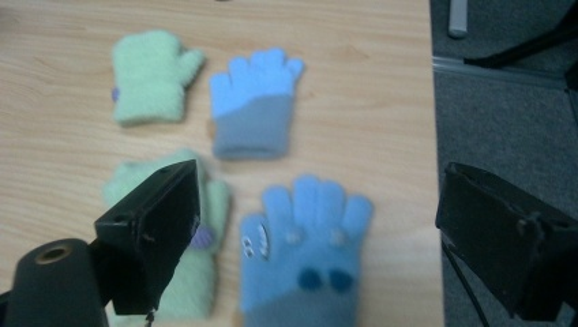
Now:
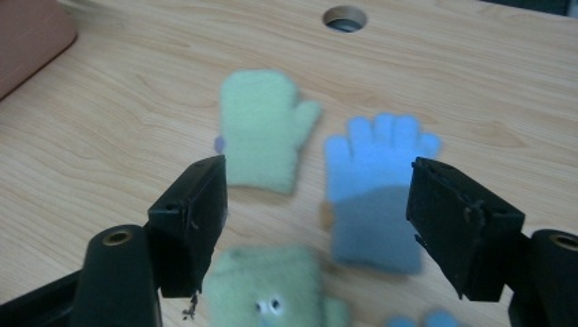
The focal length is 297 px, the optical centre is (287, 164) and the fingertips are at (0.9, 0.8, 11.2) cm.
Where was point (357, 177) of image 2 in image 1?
[236, 97]
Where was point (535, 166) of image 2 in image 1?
[378, 70]
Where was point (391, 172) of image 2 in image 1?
[263, 89]
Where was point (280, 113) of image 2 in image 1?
[166, 61]
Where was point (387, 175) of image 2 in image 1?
[260, 91]
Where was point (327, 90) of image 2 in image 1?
[210, 43]
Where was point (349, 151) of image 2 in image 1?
[230, 82]
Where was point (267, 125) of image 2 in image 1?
[155, 70]
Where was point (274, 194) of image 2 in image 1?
[167, 122]
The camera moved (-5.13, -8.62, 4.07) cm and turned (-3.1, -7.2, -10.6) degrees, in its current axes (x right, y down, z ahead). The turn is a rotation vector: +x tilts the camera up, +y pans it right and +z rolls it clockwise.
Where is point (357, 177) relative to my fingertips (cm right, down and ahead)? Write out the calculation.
In image 1: (236, 97)
Lens distortion: small
Corrected for the turn = (236, 97) rotated by (3.1, 7.2, 10.6) degrees = (288, 76)
Disparity in y = 76 - 177 = -101 px
Pixels from centre = 76 - 164 = -88 px
Depth = (focal length * move down - pixels from centre * move ahead) / disparity = (297 * (-8.62) - (-88) * 4.07) / (-101) = (-2560.14 - (-358.16)) / (-101) = -2201.98 / (-101) = 21.8 cm
Right of the camera = (x - centre x) * depth / focal length = (357 - 287) * 21.8 / 297 = 5.1 cm
Down from the camera = (y - centre y) * depth / focal length = (177 - 164) * 21.8 / 297 = 1.0 cm
Offset = (right, down, depth) - fingertips = (5.1, 1.0, 21.8) - (0.9, 0.8, 11.2) = (4.2, 0.2, 10.6) cm
Is that point where the fingertips would close? no
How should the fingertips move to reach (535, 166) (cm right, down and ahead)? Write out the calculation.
In image 1: (378, 70)
Lens distortion: small
Corrected for the turn = (378, 70) rotated by (3.1, 7.2, 10.6) degrees = (441, 70)
Disparity in y = 70 - 166 = -96 px
Pixels from centre = 70 - 164 = -94 px
Depth = (focal length * move down - pixels from centre * move ahead) / disparity = (297 * (-8.62) - (-94) * 4.07) / (-96) = (-2560.14 - (-382.58)) / (-96) = -2177.56 / (-96) = 22.7 cm
Right of the camera: about 19.1 cm
Down from the camera: about 0.2 cm
Offset = (right, down, depth) - fingertips = (19.1, 0.2, 22.7) - (0.9, 0.8, 11.2) = (18.2, -0.6, 11.5) cm
Is that point where the fingertips would close? no
